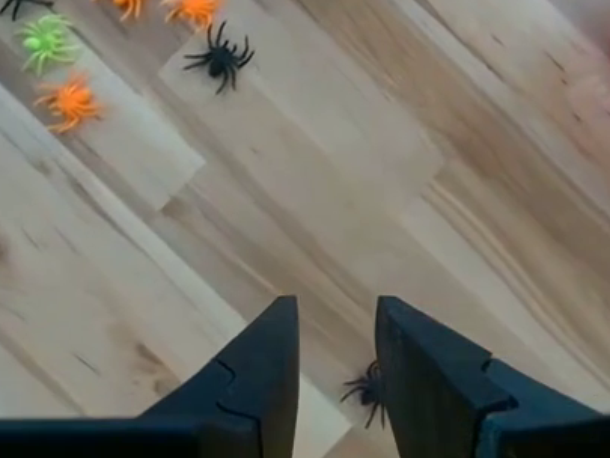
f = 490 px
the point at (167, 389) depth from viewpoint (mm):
244
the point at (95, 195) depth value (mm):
246
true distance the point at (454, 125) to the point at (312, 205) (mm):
82
